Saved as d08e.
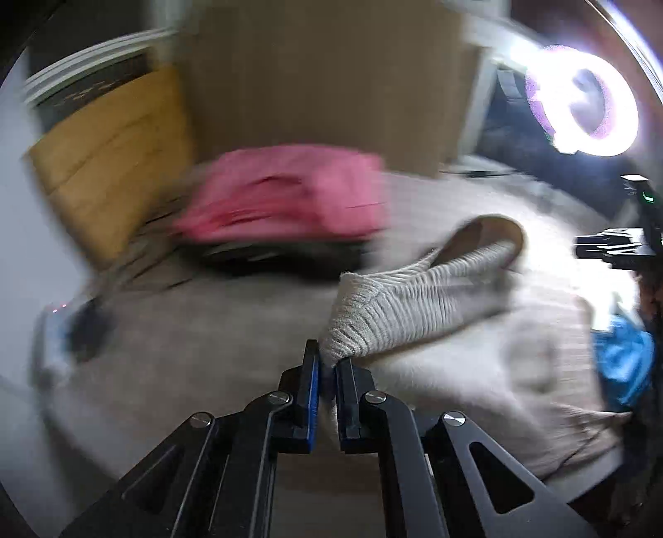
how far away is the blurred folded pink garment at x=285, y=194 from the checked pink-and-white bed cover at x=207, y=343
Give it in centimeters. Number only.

20.5

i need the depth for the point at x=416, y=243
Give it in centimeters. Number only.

35.4

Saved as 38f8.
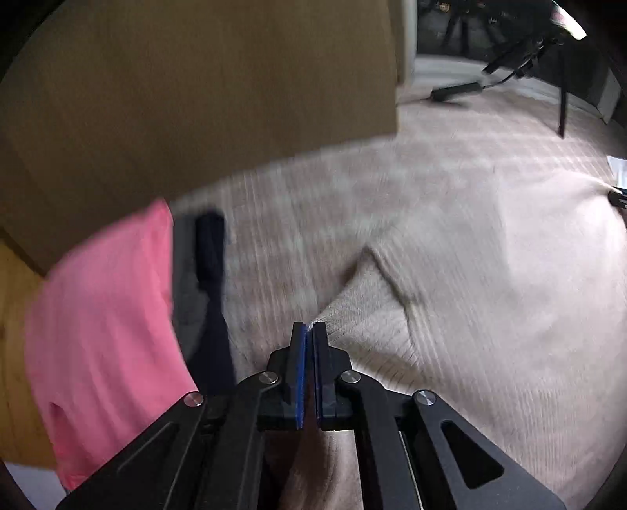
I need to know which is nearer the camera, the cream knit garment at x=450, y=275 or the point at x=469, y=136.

cream knit garment at x=450, y=275

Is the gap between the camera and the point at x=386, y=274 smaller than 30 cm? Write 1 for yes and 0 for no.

1

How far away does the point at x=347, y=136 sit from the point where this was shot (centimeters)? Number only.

20.4

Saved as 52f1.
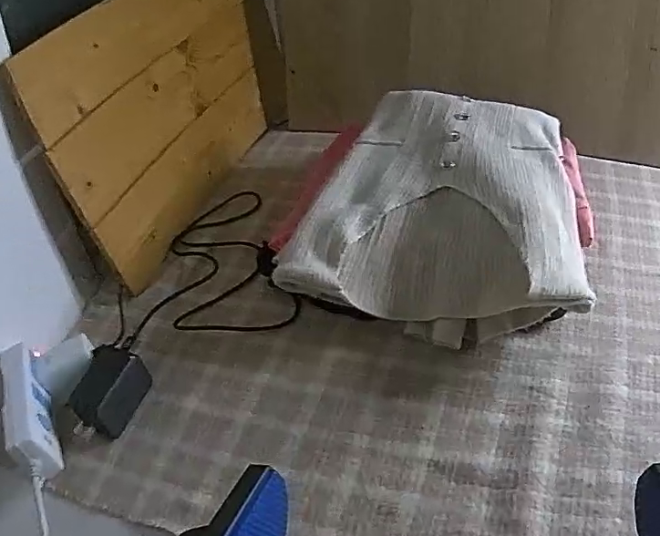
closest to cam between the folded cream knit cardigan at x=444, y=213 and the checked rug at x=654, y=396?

checked rug

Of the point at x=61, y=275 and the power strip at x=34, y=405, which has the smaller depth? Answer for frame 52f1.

power strip at x=34, y=405

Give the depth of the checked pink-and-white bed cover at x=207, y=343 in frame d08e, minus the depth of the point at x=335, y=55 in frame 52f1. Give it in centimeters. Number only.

-40.2

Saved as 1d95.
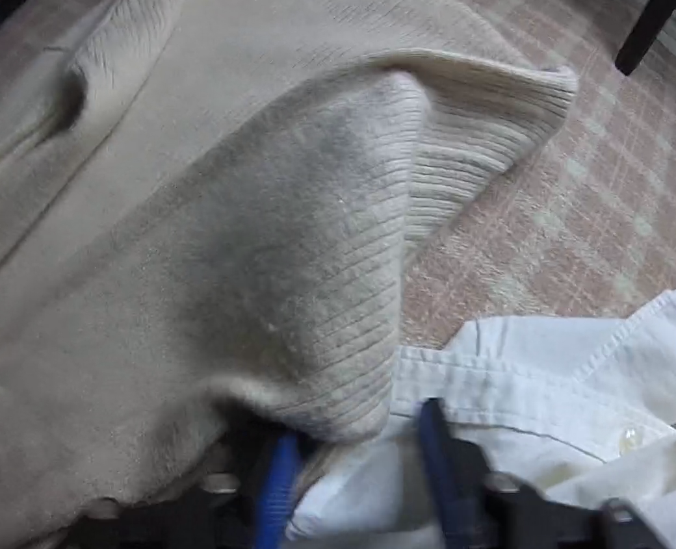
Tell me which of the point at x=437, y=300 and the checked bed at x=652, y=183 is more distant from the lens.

checked bed at x=652, y=183

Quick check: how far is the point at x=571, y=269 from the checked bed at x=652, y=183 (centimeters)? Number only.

9.8

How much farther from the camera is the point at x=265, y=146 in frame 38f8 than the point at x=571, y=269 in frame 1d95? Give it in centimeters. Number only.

5.0

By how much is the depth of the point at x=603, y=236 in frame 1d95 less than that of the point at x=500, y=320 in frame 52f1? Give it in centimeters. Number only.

23.9

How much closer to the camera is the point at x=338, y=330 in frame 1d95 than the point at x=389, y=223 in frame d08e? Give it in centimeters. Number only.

28.1

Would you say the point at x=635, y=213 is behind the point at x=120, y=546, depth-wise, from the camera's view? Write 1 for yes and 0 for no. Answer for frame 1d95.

1

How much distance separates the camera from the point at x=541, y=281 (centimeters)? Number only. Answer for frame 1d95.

15.6

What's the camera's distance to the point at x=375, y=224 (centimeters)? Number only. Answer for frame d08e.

30.0

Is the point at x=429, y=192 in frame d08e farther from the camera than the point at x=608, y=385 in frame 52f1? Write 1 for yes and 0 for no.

1

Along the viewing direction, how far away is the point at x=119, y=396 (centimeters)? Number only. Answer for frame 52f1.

40.5

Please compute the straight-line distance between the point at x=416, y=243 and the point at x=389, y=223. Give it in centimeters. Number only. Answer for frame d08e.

5.4

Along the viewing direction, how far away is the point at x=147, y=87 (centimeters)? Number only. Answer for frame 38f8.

13.1

